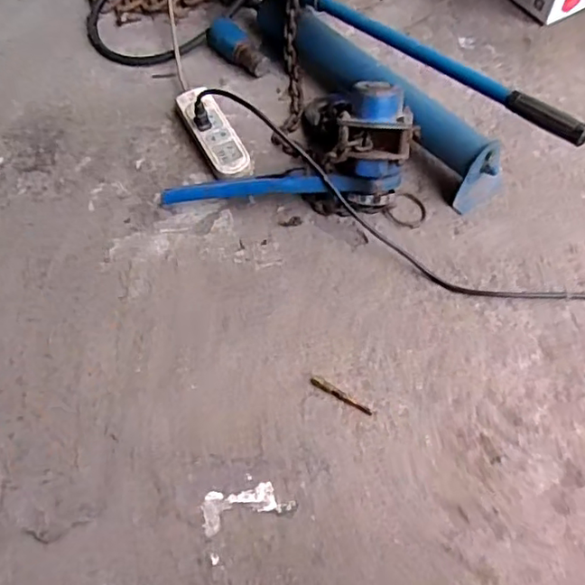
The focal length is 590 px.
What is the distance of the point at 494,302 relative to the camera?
0.772 m

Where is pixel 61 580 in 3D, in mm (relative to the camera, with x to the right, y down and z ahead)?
(-236, 295, 602)

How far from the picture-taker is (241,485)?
64.3 centimetres

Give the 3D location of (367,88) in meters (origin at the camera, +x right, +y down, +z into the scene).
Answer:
(0.092, -0.248, 0.715)

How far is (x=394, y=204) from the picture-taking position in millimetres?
815

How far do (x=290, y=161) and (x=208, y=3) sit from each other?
0.370 m

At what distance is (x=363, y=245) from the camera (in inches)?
31.48

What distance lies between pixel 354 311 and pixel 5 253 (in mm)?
472

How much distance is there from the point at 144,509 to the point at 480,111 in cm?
74.4

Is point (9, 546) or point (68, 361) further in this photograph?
point (68, 361)

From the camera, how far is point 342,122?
0.718 metres

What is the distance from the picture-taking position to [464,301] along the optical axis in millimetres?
768

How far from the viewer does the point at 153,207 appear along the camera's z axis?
828mm

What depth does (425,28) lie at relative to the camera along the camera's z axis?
1.015 metres

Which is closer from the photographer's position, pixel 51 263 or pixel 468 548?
pixel 468 548

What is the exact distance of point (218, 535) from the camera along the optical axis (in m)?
0.620

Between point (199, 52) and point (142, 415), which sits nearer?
point (142, 415)

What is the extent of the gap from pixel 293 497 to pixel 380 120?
45.1 centimetres

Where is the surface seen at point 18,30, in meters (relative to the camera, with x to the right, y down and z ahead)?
(-0.463, -0.443, 0.992)

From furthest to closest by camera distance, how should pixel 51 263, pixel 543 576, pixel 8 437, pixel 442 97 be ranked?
pixel 442 97 > pixel 51 263 > pixel 8 437 > pixel 543 576

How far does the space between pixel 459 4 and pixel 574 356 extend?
0.673m

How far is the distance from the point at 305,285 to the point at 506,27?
613 millimetres

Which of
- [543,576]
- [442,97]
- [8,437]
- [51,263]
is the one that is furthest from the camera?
[442,97]
